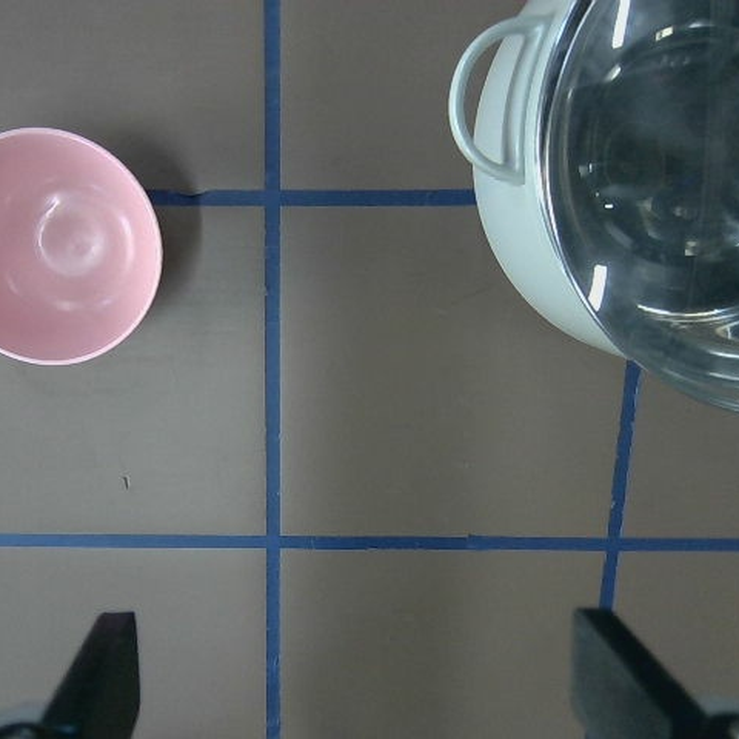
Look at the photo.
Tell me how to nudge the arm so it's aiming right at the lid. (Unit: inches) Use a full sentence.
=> To center the lid on the tool axis, the gripper moves 7.7 inches to the right and 6.5 inches up.
